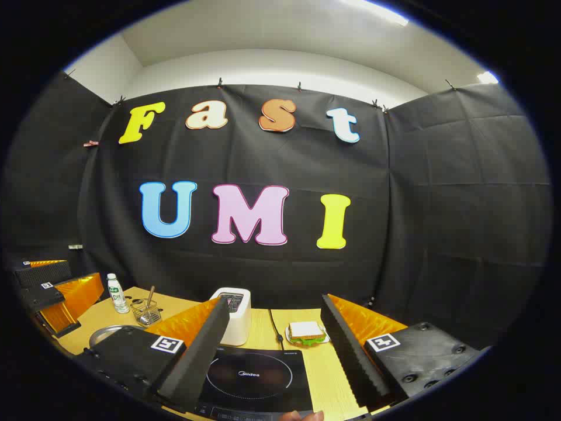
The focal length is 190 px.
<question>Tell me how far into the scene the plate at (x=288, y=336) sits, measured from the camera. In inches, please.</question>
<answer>20.3 in</answer>
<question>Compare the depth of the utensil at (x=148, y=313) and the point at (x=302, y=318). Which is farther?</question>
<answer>the point at (x=302, y=318)</answer>
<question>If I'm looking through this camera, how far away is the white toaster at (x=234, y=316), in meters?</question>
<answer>0.448 m</answer>
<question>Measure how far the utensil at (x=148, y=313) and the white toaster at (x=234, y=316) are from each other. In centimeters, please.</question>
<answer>35.9 cm</answer>
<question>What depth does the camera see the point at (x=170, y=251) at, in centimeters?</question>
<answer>86.3 cm</answer>
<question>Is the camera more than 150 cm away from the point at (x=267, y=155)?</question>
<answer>no</answer>
